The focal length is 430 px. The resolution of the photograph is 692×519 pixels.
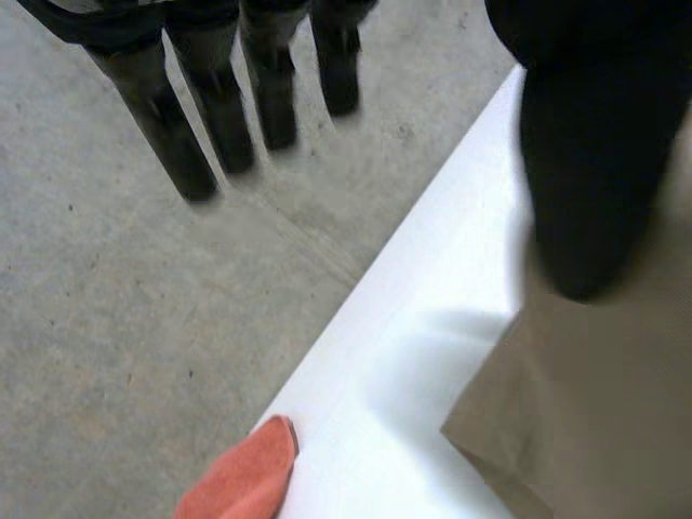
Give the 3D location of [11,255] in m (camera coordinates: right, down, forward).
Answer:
(-0.356, -0.008, 0.445)

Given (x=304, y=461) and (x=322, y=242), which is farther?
(x=322, y=242)

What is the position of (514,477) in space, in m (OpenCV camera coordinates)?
(0.069, 0.088, 0.173)

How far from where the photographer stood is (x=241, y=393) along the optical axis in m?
0.516

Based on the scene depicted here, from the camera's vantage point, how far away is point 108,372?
0.471 metres

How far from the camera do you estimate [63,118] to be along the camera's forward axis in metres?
0.465

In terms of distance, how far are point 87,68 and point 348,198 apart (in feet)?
1.107

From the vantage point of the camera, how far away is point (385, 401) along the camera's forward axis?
303 mm

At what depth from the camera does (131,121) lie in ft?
1.599

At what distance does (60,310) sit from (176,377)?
14.5 cm

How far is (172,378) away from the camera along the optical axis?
0.492m

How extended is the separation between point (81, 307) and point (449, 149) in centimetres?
51.5

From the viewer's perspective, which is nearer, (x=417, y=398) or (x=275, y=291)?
(x=417, y=398)

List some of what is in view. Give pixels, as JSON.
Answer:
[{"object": "beige cloth", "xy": [606, 423]}]

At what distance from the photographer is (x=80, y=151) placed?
0.469 meters

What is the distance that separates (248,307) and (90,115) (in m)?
0.282

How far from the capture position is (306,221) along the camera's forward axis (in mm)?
549

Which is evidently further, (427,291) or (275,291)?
(275,291)
